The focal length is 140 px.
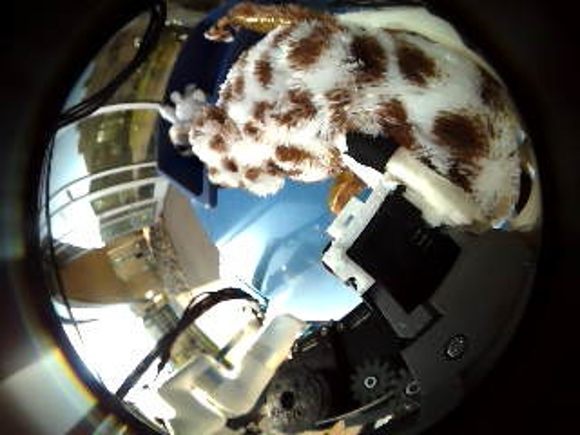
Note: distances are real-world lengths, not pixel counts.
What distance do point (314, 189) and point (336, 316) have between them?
247 mm

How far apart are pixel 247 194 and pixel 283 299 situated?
241mm

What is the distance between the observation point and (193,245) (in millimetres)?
2194

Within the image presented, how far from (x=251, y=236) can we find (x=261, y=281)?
0.385ft

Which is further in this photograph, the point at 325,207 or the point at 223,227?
the point at 223,227

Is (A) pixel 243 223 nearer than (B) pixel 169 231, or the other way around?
(A) pixel 243 223

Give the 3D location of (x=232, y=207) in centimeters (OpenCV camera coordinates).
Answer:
(-11.5, -1.3, 27.0)

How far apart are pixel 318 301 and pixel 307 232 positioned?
0.146 m

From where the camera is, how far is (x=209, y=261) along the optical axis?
6.536 ft

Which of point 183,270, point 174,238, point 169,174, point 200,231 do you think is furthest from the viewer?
point 183,270

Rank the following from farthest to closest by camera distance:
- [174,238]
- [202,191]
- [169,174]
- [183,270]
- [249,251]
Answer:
1. [183,270]
2. [174,238]
3. [249,251]
4. [169,174]
5. [202,191]

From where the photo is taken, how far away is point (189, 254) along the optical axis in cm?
247.9

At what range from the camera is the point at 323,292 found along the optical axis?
0.222 m

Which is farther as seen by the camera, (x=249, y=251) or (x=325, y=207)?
(x=249, y=251)

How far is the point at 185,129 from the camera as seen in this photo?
183mm

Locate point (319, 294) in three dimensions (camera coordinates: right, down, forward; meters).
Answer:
(0.056, 0.147, 0.227)

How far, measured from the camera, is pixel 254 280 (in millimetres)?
309

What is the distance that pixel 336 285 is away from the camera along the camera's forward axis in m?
0.205

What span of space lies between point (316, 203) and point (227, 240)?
23.9 cm

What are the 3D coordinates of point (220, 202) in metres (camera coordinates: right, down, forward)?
(-0.153, -0.026, 0.286)

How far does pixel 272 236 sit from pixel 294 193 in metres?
0.090

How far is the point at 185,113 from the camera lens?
17.1 cm

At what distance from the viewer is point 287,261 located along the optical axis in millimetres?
240
